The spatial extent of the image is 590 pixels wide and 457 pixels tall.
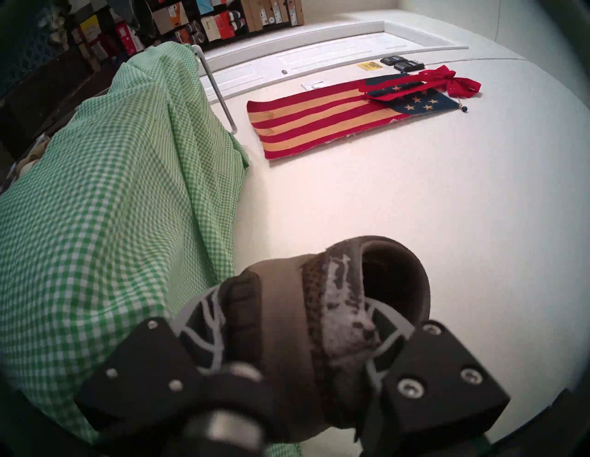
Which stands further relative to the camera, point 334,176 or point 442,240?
point 334,176

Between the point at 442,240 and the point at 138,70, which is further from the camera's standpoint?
the point at 442,240

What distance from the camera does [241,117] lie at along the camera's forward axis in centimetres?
84.9

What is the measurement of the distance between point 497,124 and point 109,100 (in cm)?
102.3

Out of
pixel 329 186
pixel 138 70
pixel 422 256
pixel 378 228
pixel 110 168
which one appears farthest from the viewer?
pixel 329 186

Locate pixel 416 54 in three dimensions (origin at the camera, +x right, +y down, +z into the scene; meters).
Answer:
(0.673, -0.911, 1.034)

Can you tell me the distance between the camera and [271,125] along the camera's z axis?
77.0 cm

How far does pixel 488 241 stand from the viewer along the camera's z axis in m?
0.41

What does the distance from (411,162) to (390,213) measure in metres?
0.19

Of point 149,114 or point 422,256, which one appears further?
point 422,256

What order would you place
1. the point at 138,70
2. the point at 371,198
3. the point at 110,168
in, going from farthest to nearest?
the point at 371,198, the point at 138,70, the point at 110,168

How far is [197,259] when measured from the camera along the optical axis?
264 millimetres

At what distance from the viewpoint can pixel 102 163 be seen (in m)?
0.14

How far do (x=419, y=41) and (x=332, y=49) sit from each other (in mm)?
661

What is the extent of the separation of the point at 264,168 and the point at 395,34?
1900mm

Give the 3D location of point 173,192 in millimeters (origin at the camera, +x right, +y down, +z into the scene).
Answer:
(-132, -35, 242)

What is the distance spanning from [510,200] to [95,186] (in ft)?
2.41

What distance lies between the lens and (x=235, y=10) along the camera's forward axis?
59.13 inches

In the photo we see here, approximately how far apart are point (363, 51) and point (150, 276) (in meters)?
1.82

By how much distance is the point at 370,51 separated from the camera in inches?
53.59

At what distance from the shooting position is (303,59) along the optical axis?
1399 millimetres

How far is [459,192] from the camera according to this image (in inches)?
19.47

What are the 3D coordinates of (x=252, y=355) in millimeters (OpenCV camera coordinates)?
(-13, 44, 72)
